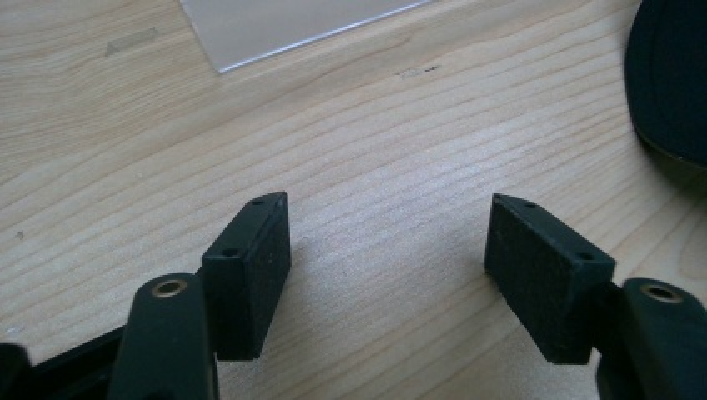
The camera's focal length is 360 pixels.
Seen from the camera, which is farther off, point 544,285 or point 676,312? point 544,285
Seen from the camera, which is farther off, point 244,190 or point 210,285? point 244,190
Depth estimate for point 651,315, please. ~6.5 centimeters
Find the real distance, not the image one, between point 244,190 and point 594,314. ~13.8 centimeters
